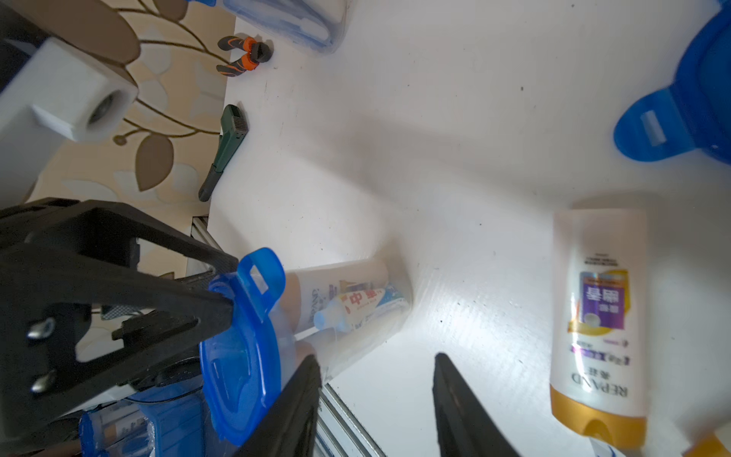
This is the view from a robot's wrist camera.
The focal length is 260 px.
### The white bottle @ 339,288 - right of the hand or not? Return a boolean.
false

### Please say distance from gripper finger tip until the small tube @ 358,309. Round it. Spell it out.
nine centimetres

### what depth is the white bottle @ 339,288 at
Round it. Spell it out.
nineteen centimetres

